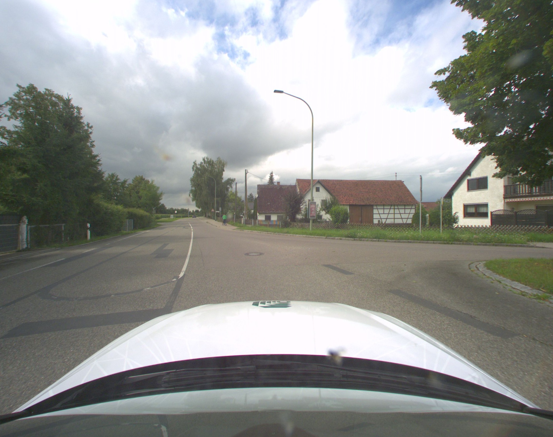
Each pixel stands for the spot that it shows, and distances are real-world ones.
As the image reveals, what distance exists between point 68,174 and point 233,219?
25.7 m

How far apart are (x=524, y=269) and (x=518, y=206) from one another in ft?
78.6

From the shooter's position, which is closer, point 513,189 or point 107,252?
point 107,252

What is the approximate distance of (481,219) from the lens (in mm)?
24727

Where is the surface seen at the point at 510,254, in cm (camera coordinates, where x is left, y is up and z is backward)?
(-842, -127, -882)

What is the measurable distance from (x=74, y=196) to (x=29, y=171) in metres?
2.40

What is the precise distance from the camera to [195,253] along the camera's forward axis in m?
9.33

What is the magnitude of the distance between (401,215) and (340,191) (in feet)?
36.8

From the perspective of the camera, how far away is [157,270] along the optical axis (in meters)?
6.58

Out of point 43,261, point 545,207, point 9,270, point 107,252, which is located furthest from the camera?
point 545,207

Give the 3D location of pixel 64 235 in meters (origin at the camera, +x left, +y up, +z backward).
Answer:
(13.28, -1.04, -14.18)

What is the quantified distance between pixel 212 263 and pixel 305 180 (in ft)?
126

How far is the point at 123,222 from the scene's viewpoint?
22008mm

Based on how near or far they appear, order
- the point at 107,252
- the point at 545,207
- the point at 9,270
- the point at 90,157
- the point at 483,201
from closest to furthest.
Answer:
the point at 9,270, the point at 107,252, the point at 90,157, the point at 545,207, the point at 483,201

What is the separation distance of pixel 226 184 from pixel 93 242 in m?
61.4

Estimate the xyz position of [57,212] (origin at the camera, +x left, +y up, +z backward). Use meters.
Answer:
(12.49, 0.36, -12.86)

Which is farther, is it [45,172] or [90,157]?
[90,157]

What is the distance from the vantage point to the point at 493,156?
527 cm

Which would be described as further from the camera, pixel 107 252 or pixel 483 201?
pixel 483 201

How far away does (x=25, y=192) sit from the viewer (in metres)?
11.9

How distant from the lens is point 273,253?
30.0ft

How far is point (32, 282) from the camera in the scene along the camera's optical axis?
5.57 meters

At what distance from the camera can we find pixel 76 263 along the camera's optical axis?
7.79 meters
